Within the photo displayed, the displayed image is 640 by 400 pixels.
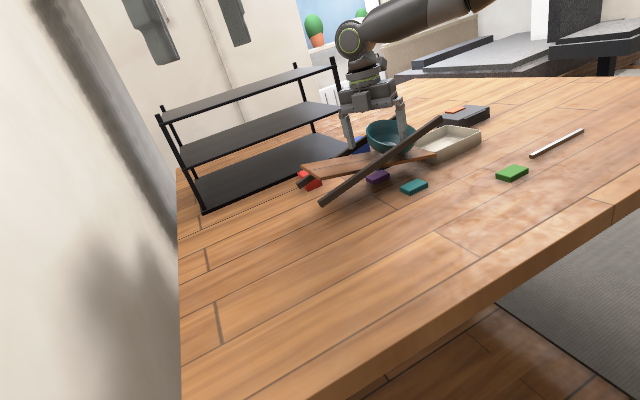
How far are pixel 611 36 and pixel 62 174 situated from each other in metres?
3.141

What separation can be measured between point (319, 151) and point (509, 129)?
540 millimetres

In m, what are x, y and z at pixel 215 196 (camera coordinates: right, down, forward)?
(-0.308, -0.010, 0.937)

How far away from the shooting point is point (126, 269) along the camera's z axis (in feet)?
3.641

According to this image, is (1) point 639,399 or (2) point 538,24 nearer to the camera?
(1) point 639,399

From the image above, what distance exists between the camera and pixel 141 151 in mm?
2300

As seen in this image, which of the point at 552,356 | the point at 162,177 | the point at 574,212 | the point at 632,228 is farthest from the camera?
the point at 162,177

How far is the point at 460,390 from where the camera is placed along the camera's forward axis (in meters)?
1.023

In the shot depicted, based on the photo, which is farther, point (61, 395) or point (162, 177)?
point (162, 177)

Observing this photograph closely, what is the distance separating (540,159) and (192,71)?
1604mm

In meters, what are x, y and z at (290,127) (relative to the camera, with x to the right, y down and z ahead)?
(-0.083, -0.204, 0.894)

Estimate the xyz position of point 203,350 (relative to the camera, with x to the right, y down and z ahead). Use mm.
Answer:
(-164, 212, 448)

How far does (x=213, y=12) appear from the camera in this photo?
63.07 inches

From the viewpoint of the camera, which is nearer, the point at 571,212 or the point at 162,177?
the point at 571,212

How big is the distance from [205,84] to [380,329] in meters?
1.657

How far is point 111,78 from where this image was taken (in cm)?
242.4

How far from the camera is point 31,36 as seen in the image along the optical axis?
1212 millimetres

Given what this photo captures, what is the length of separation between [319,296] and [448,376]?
2.819 ft

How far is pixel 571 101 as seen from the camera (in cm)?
87.6

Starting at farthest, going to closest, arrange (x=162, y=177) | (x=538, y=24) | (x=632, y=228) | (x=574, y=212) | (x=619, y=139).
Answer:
(x=538, y=24) > (x=162, y=177) > (x=632, y=228) > (x=619, y=139) > (x=574, y=212)

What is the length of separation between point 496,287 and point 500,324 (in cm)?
94.0

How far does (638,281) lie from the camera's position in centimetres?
117.0

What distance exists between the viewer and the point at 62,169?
975 millimetres
